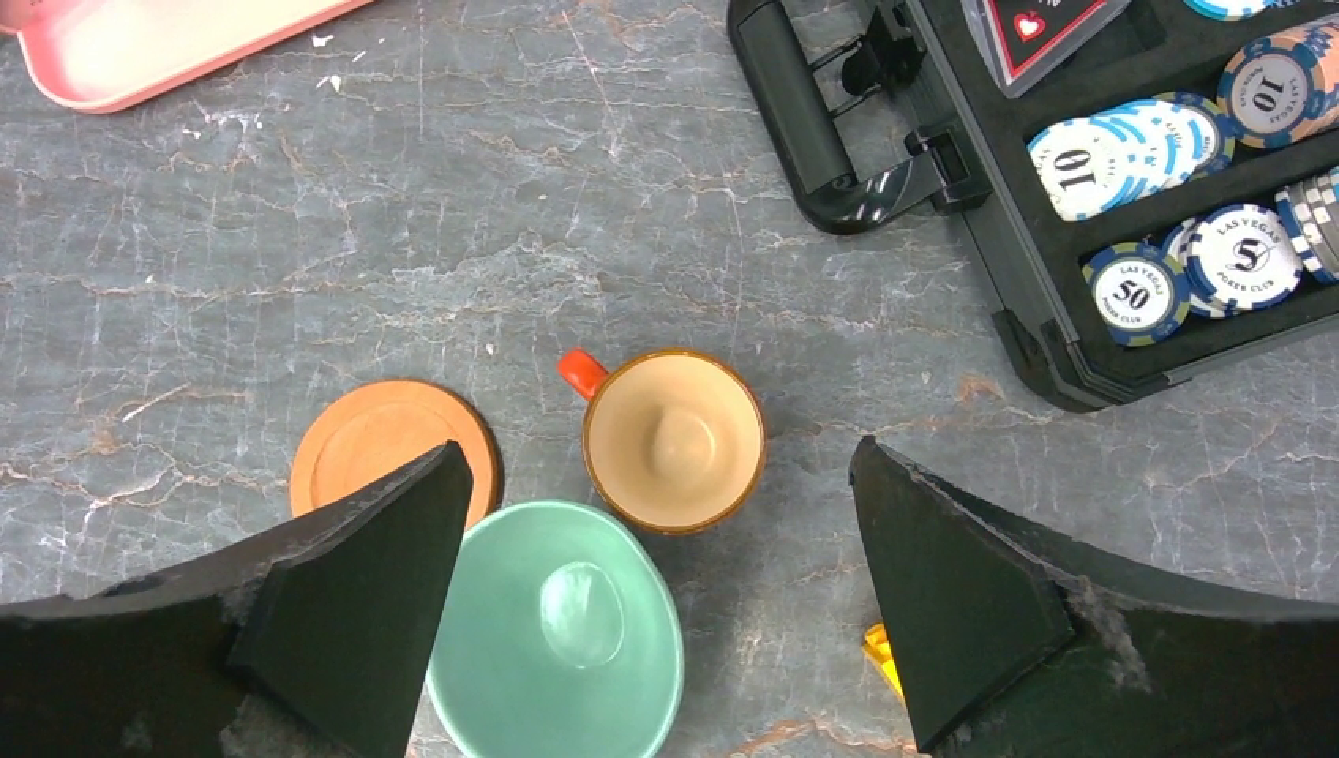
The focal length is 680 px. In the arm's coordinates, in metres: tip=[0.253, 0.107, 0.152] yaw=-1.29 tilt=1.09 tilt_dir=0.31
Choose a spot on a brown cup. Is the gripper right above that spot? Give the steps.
Brown cup: pixel (671, 427)
Where the gripper would land: (674, 480)
Gap right in the picture ≈ -0.001 m
Gap up in the picture ≈ 0.019 m
Picture right, in the arm's axes = (cos(yaw), sin(yaw)) = (cos(-1.29), sin(-1.29)) = (0.277, -0.961)
Picture up, in the arm's axes = (-sin(yaw), cos(yaw)) = (0.961, 0.277)
Move = gap right × picture right + gap up × picture up = -0.001 × (0.277, -0.961) + 0.019 × (0.961, 0.277) = (0.018, 0.006) m
Goal = tip + move = (0.253, 0.107) + (0.018, 0.006) = (0.271, 0.113) m
Length of the move = √(0.018² + 0.006²) = 0.019 m
Lined up (within 0.02 m)? 0.019 < 0.02, so yes
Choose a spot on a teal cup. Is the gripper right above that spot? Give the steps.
Teal cup: pixel (555, 670)
Where the gripper would land: (674, 480)
Gap right in the picture ≈ -0.050 m
Gap up in the picture ≈ -0.073 m
Picture right, in the arm's axes = (cos(yaw), sin(yaw)) = (cos(-1.29), sin(-1.29)) = (0.277, -0.961)
Picture up, in the arm's axes = (-sin(yaw), cos(yaw)) = (0.961, 0.277)
Move = gap right × picture right + gap up × picture up = -0.050 × (0.277, -0.961) + (-0.073) × (0.961, 0.277) = (-0.084, 0.028) m
Goal = tip + move = (0.253, 0.107) + (-0.084, 0.028) = (0.169, 0.135) m
Length of the move = √((-0.084)² + 0.028²) = 0.089 m
Lined up (within 0.02 m)? 0.089 ≥ 0.02, so no
